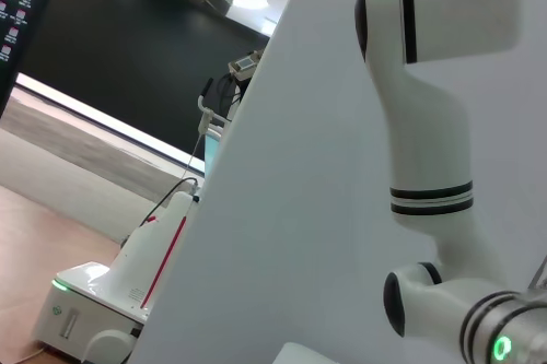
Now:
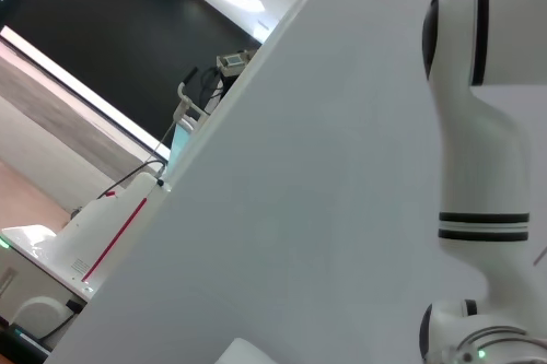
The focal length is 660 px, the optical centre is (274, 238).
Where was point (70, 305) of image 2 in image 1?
[134, 333]
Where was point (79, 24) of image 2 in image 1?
[93, 59]
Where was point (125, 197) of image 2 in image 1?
[165, 219]
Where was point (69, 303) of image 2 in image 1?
[133, 331]
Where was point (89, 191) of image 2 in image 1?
[134, 219]
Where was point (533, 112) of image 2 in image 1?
[539, 59]
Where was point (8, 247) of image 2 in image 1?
[66, 289]
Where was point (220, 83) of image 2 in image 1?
[237, 88]
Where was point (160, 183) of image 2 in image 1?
[196, 199]
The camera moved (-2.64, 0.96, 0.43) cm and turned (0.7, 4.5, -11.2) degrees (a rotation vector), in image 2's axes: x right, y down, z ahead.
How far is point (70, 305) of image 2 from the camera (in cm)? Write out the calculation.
Match in image 1: (134, 333)
Lens distortion: small
Without the rotation = (134, 333) rotated by (-0.7, -4.5, 11.2) degrees = (62, 308)
Disparity in x = 62 - 70 = -8 px, too small to triangulate
Depth ≈ 171.2 cm
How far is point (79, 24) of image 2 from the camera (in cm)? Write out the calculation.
Match in image 1: (93, 59)
Lens distortion: small
Without the rotation = (93, 59) rotated by (-0.7, -4.5, 11.2) degrees = (76, 26)
Disparity in x = 76 - 79 = -3 px, too small to triangulate
Depth ≈ 419.3 cm
